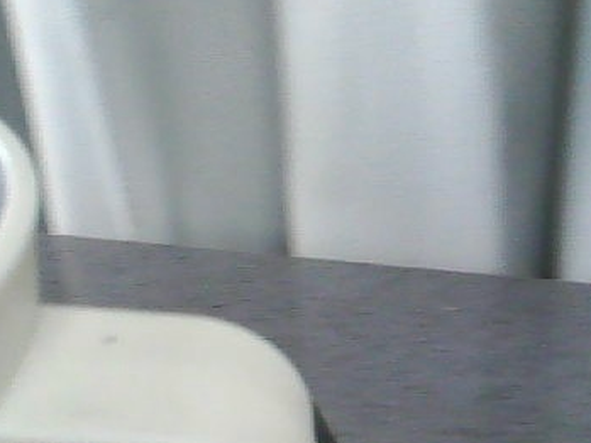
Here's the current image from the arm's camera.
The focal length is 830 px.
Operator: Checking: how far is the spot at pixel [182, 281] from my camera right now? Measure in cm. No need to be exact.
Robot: 41 centimeters
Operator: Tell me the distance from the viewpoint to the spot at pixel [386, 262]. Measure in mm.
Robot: 434 millimeters
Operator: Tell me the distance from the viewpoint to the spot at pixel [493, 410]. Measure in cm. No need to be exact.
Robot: 32 centimeters
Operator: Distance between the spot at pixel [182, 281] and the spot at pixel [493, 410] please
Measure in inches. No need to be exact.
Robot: 6 inches
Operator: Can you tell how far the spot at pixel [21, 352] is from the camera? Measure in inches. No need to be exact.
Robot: 3 inches
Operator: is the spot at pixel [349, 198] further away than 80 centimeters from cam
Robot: No
